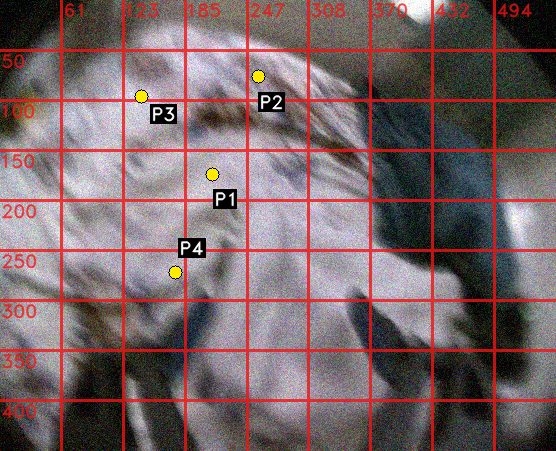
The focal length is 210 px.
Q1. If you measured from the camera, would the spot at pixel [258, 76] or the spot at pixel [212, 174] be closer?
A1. The spot at pixel [212, 174].

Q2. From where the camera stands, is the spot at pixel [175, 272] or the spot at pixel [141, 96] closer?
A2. The spot at pixel [175, 272].

